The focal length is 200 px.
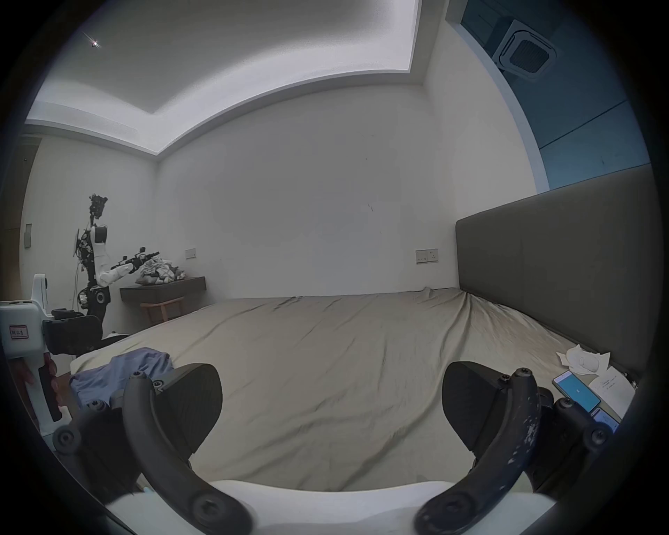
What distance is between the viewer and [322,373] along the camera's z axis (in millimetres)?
518

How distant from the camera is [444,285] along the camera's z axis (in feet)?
4.485

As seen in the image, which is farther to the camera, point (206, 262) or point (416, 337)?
point (206, 262)

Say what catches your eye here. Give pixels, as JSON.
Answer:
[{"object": "phone", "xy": [576, 389]}, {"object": "grey headboard", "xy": [549, 275]}, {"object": "shirt", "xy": [141, 365]}]

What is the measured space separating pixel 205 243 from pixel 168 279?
0.510 m

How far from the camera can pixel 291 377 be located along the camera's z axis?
50.5 cm

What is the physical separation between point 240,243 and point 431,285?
160.5 centimetres

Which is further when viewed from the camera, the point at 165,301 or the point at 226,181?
the point at 226,181

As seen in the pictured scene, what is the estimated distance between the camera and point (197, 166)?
161.2cm

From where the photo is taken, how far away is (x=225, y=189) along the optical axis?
5.167 ft

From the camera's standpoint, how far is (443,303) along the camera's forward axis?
1005 millimetres

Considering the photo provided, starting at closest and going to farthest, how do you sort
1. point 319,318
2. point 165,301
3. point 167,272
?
point 319,318
point 165,301
point 167,272

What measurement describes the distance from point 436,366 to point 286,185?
1.546 metres

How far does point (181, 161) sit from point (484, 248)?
9.816ft

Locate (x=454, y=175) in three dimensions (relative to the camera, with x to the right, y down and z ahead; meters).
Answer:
(0.921, -0.710, 1.234)

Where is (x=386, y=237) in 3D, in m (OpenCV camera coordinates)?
(0.380, -0.225, 1.406)

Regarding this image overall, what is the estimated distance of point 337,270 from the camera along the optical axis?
4.871ft

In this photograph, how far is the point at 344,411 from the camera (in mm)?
356
